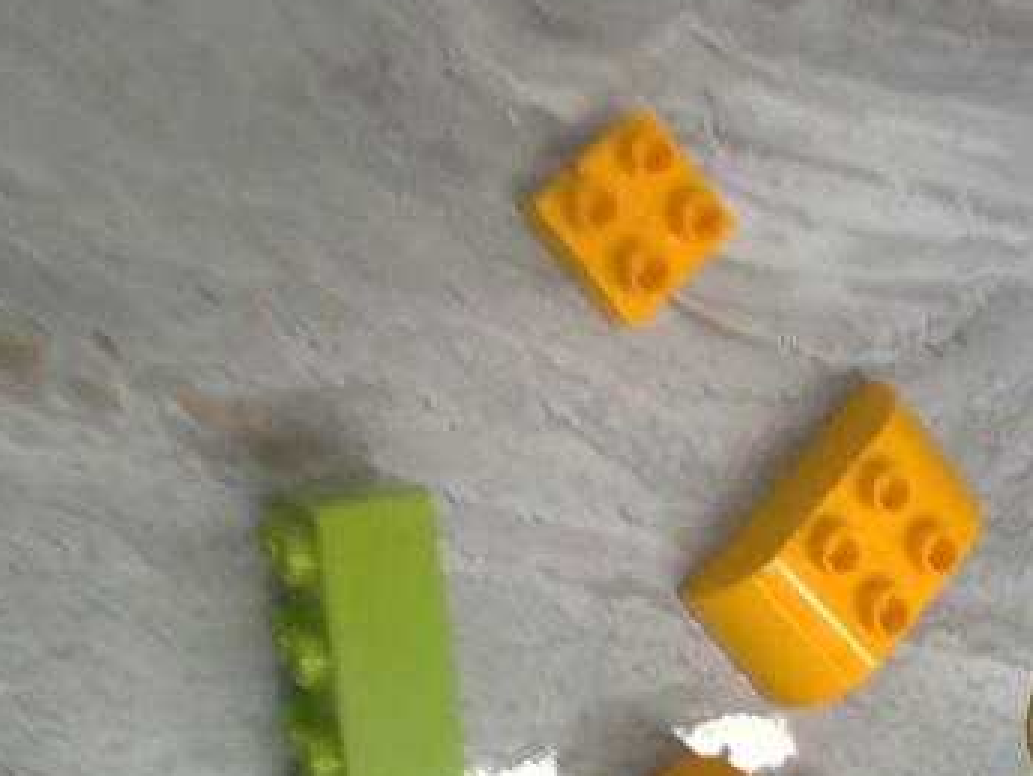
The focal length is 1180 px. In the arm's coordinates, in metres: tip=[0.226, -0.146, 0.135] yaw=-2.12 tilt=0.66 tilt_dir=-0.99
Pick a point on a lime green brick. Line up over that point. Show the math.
Lime green brick: at (366, 690)
Spot straight below the gripper: (226, 533)
Error right in the image ≈ 0.018 m
Error up in the image ≈ -0.021 m
Image right, in the arm's axes = (cos(yaw), sin(yaw)) = (cos(-2.12), sin(-2.12)) = (-0.522, -0.853)
Image up, in the arm's axes = (-sin(yaw), cos(yaw)) = (0.853, -0.522)
Move = error right · image right + error up · image up = 0.018 · (-0.522, -0.853) + (-0.021) · (0.853, -0.522) = (-0.027, -0.004) m
New position = tip + move = (0.226, -0.146) + (-0.027, -0.004) = (0.199, -0.150) m
Distance to move = √((-0.027)² + (-0.004)²) = 0.027 m
Lined up to begin with (within 0.02 m)? 0.027 ≥ 0.02, so no
